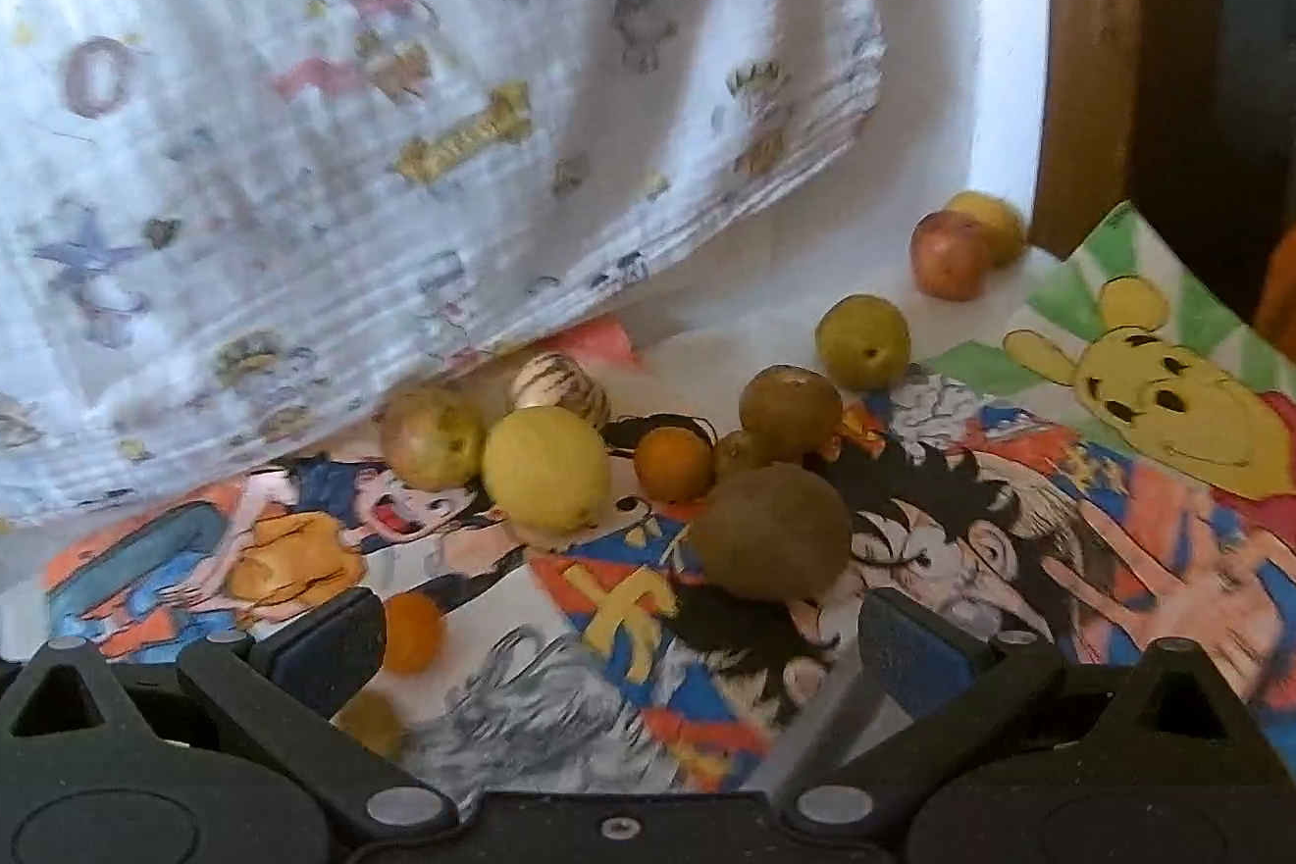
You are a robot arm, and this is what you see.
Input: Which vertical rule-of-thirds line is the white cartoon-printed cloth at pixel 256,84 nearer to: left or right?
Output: left
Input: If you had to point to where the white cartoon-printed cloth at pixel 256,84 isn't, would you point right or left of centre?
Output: right
